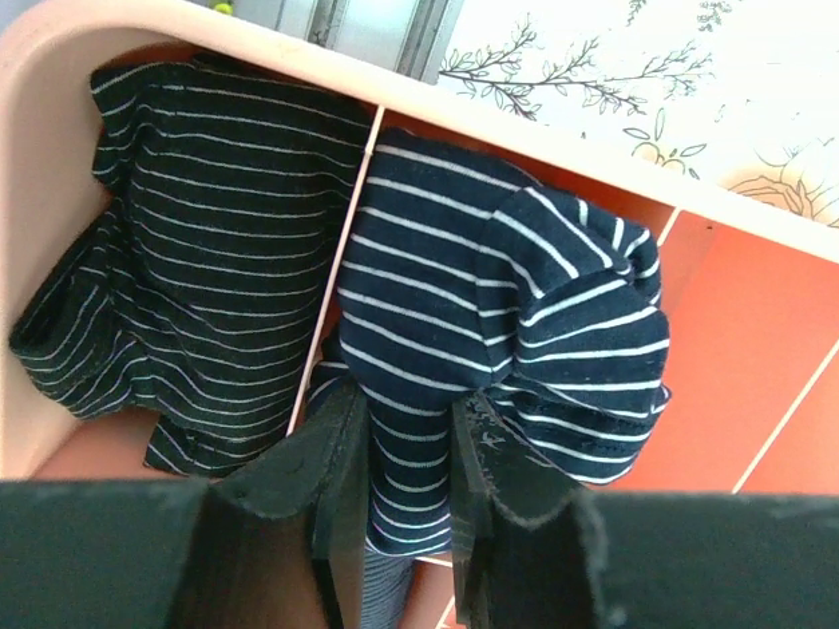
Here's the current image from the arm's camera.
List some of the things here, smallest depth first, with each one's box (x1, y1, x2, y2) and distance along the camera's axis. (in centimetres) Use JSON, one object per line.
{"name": "black striped cloth", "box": [309, 130, 669, 555], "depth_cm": 11.9}
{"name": "black striped cloth", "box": [9, 55, 369, 476], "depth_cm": 12.9}
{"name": "black striped cloth", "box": [360, 551, 415, 629], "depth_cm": 16.7}

